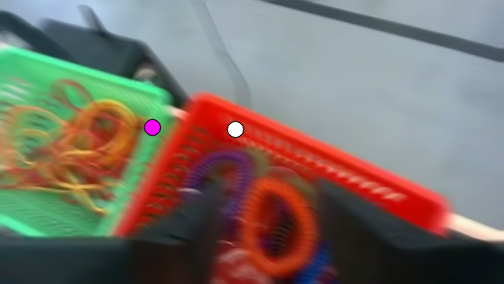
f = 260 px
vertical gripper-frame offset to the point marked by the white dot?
0.3 cm up.
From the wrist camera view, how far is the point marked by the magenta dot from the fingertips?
9.3 cm.
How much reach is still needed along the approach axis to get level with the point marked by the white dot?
7.3 cm.
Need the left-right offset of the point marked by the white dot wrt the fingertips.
2.0 cm to the left.
